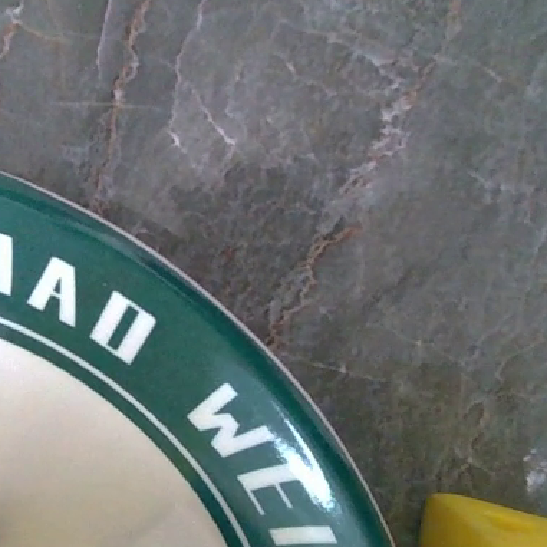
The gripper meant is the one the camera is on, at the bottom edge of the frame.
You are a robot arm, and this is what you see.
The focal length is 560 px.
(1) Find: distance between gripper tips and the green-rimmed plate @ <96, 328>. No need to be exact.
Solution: roughly 0.04 m
